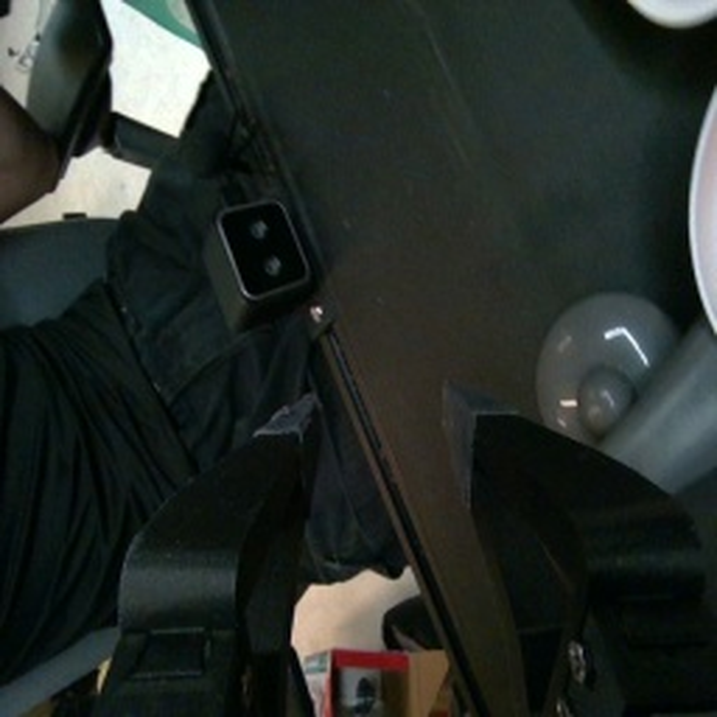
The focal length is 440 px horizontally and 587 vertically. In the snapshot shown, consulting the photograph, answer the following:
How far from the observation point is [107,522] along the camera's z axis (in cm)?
46.3
